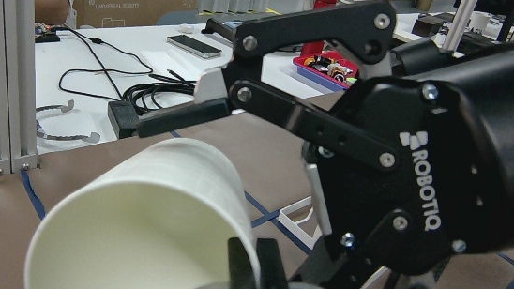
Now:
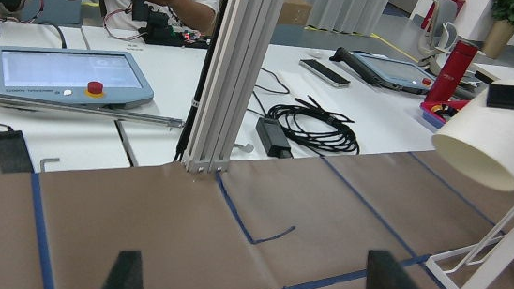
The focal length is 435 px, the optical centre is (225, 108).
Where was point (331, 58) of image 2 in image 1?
[203, 31]
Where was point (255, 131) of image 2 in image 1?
[107, 118]
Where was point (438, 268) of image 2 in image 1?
[290, 221]
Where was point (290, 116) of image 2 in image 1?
[148, 95]
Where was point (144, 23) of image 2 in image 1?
out of view
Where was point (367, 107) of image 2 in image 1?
hidden
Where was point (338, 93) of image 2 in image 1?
[207, 63]
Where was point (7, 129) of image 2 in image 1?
out of view
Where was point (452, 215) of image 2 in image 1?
hidden
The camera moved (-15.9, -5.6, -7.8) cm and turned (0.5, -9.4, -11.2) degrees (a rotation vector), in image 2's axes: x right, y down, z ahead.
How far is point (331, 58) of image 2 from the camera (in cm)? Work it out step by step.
Same point in image 1: (203, 31)
Lens distortion: small
Corrected for the turn = (203, 31) rotated by (-0.5, 9.4, 11.2) degrees = (289, 38)
Parallax in x = 289 − 331 = -42 px
Pixels from centre = 289 − 225 = 64 px
Depth = (focal length × move right − pixels from centre × move ahead) ÷ parallax = (435 × (-15.9) − 64 × (-7.8)) ÷ (-42) = (-6916.5 − (-499.2)) ÷ (-42) = -6417.3 ÷ (-42) = 152.8 cm
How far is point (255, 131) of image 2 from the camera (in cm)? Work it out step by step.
Same point in image 1: (107, 118)
Lens distortion: small
Corrected for the turn = (107, 118) rotated by (-0.5, 9.4, 11.2) degrees = (180, 106)
Parallax in x = 180 − 255 = -75 px
Pixels from centre = 180 − 225 = -45 px
Depth = (focal length × move right − pixels from centre × move ahead) ÷ parallax = (435 × (-15.9) − (-45) × (-7.8)) ÷ (-75) = (-6916.5 − 351) ÷ (-75) = -7267.5 ÷ (-75) = 96.9 cm
